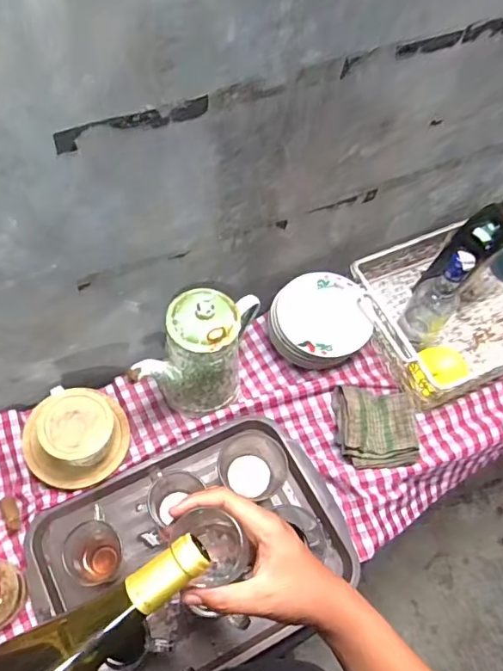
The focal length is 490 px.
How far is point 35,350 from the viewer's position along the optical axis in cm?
66.1

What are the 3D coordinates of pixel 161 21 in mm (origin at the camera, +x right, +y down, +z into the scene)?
(-72, -239, 417)

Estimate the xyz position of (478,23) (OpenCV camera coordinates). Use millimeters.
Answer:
(234, -318, 586)

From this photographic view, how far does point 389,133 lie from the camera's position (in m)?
0.659

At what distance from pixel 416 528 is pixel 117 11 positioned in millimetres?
1474

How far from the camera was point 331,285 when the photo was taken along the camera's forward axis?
2.665 feet

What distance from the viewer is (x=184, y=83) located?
0.466 m

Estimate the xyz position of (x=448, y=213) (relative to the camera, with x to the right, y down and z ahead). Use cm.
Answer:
(33.4, -20.0, 90.9)

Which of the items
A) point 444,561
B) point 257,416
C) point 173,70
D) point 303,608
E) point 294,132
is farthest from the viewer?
point 444,561

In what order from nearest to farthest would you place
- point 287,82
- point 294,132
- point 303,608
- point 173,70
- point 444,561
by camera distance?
point 303,608
point 173,70
point 287,82
point 294,132
point 444,561

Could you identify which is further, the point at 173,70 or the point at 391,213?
the point at 391,213

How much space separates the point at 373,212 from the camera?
78.1 cm

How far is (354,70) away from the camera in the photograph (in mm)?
557

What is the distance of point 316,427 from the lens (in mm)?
764

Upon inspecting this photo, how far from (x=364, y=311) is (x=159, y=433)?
37.4 cm

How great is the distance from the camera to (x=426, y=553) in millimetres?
1427

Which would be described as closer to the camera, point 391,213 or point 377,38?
point 377,38

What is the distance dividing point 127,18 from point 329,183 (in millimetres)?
340

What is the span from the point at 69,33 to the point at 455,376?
64.9 cm

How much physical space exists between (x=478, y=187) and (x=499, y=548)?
44.89 inches

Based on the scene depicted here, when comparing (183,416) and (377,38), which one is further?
(183,416)

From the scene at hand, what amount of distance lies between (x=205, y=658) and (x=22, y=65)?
673mm

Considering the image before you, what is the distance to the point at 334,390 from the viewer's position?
77.8 centimetres
